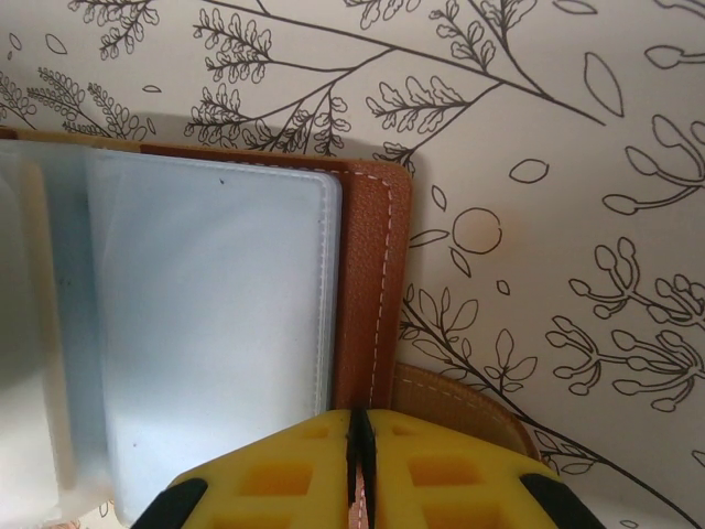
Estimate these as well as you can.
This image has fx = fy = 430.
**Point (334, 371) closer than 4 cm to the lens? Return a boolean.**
false

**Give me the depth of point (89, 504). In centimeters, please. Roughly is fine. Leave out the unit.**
12

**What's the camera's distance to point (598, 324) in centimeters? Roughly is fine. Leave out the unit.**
8

